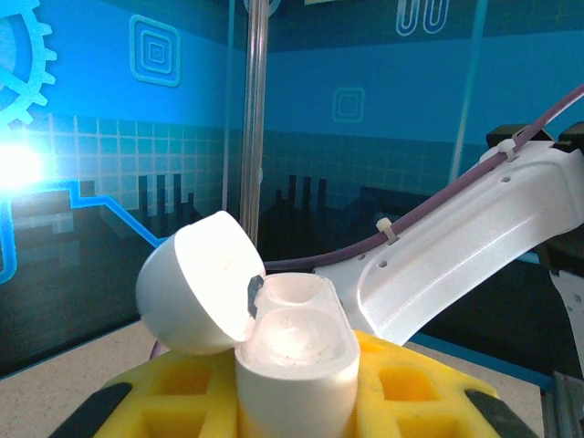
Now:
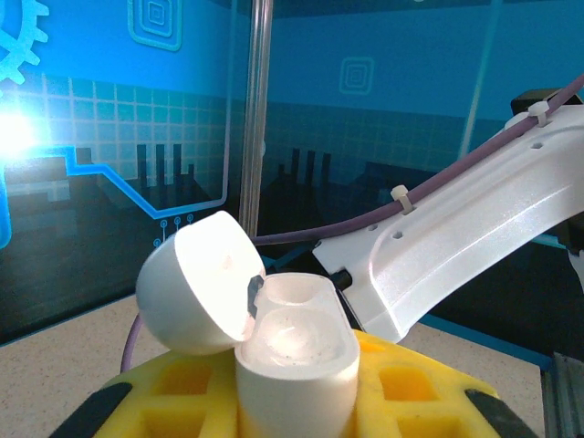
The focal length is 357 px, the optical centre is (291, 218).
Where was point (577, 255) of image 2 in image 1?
[557, 276]
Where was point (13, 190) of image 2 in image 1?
[19, 223]
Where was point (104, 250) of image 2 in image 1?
[106, 279]
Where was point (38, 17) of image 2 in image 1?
[47, 62]
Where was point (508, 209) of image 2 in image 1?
[479, 240]
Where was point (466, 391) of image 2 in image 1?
on the gripper
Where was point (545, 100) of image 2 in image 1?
[513, 137]
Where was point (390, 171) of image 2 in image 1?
[383, 195]
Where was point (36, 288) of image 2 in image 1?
[40, 319]
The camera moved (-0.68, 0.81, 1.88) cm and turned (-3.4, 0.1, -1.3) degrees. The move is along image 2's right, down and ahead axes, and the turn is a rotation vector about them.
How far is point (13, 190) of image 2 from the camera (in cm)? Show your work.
Same point in image 1: (19, 223)
Lens distortion: small
With the camera's turn undone = (19, 223) rotated by (3.4, -0.1, 1.3) degrees = (18, 196)
Shift in y = 196 - 190 = 6 px, too small to triangulate
Estimated depth ≈ 52.5 cm
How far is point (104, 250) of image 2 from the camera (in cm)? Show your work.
Same point in image 1: (106, 279)
Lens distortion: small
With the camera's turn undone = (106, 279) rotated by (3.4, -0.1, 1.3) degrees = (106, 253)
Shift in y = 253 - 250 = 3 px, too small to triangulate
Estimated depth ≈ 66.8 cm
